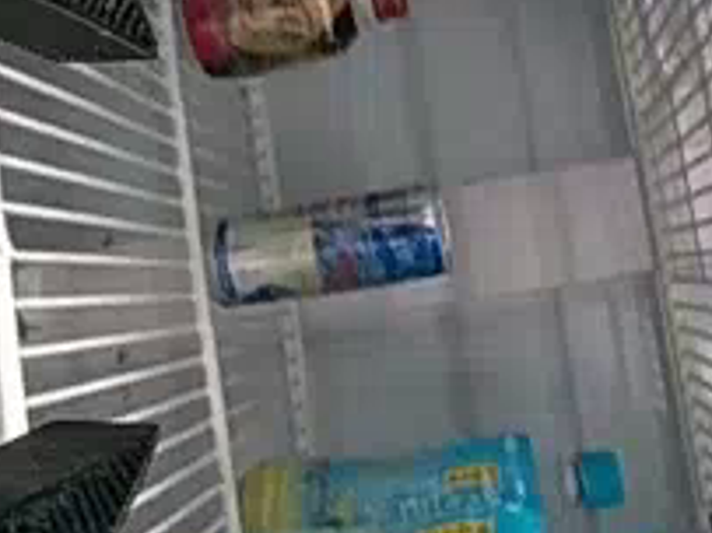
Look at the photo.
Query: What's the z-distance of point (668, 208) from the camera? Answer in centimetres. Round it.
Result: about 50 centimetres
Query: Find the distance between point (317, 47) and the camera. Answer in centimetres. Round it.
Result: about 44 centimetres
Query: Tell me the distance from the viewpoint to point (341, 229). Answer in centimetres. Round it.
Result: about 41 centimetres
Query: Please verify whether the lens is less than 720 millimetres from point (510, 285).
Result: yes
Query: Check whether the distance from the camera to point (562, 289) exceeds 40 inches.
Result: no
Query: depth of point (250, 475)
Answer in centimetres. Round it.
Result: about 43 centimetres
